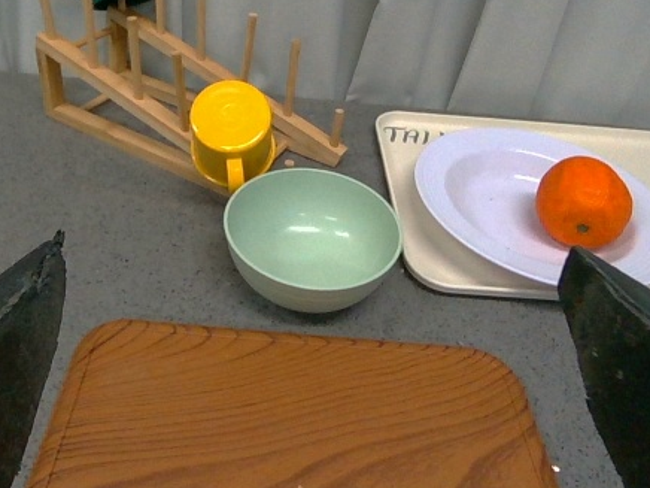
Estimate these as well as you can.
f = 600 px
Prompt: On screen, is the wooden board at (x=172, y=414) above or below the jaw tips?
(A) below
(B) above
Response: A

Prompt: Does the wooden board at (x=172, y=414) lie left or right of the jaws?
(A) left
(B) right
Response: A

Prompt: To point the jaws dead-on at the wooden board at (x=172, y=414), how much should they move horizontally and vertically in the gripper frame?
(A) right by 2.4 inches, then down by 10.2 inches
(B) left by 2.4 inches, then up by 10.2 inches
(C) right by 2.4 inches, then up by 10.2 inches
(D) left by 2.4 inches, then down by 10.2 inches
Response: D

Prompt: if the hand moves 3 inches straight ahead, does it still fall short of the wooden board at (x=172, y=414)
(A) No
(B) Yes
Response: B

